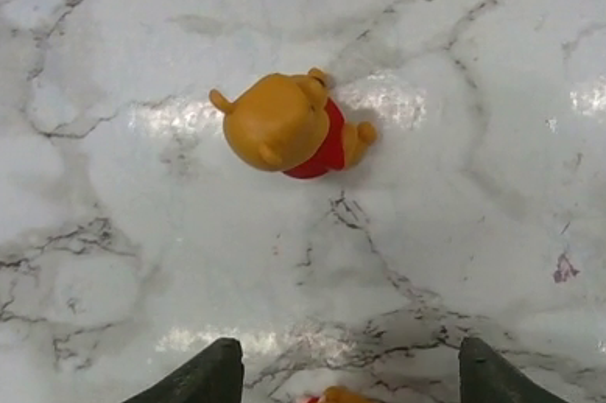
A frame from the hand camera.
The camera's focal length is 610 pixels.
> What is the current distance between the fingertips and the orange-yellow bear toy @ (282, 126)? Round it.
Around 0.06 m.
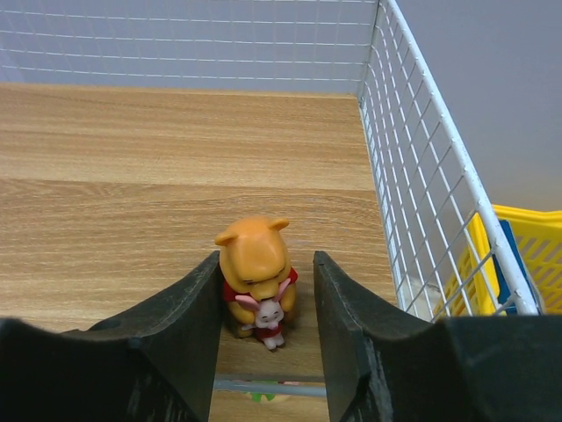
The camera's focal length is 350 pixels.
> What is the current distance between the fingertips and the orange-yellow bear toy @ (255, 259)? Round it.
Around 0.04 m.
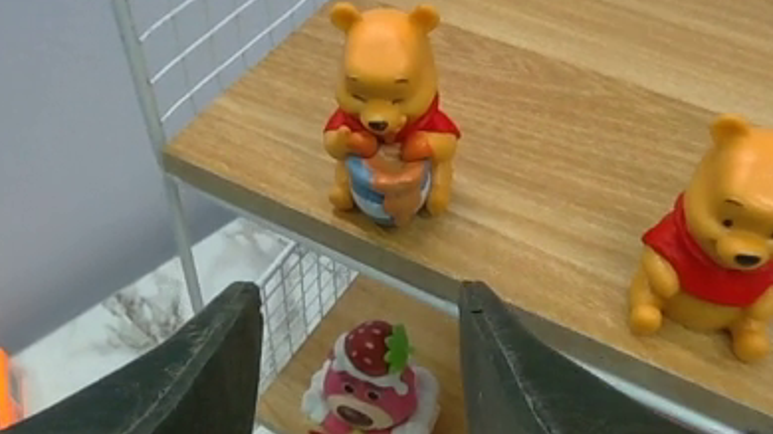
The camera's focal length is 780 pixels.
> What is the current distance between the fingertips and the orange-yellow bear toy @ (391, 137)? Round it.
Around 0.04 m.
